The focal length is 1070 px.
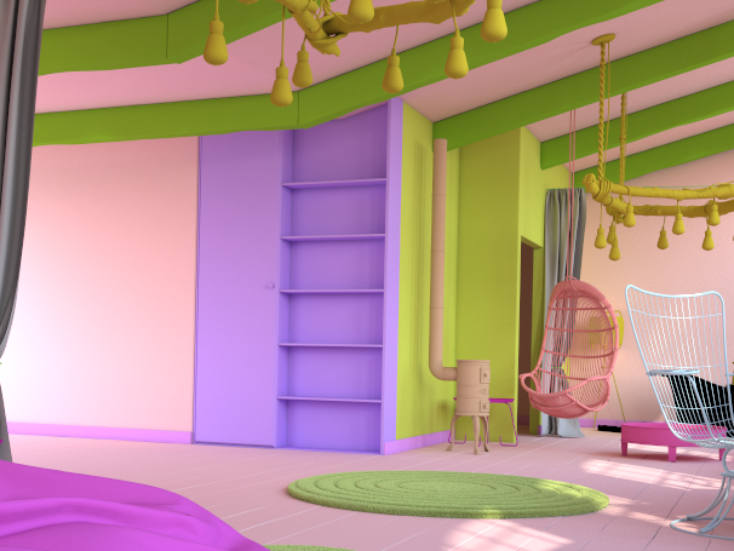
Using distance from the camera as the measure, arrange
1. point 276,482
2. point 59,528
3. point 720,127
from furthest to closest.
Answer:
point 720,127 → point 276,482 → point 59,528

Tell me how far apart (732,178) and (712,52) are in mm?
4247

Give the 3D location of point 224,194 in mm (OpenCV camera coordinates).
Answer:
(-1284, -729, 9700)

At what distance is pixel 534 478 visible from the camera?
7007 mm

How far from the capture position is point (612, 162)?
13.8 metres

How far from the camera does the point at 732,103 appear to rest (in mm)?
11442

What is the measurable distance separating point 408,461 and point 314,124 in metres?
2.80

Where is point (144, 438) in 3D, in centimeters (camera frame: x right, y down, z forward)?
(-206, 151, 980)

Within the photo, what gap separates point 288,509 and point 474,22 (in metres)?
4.17

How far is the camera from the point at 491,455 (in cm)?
926

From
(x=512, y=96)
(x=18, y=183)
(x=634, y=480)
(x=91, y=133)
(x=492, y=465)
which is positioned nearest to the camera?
(x=18, y=183)

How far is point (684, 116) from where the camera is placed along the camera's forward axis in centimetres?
1159

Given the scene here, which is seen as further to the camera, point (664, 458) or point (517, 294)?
point (517, 294)

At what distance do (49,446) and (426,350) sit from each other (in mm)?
3583

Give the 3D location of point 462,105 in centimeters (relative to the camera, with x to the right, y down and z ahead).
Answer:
(87, -155, 1009)

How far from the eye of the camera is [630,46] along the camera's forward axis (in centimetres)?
958

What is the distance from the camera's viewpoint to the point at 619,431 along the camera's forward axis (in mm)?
12861

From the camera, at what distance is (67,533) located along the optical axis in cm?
244

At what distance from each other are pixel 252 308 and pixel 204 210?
1.03 meters

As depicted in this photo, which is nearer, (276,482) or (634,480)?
(276,482)

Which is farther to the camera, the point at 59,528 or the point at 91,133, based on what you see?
the point at 91,133

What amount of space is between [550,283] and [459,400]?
3.09m

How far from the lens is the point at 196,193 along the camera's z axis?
9.83m
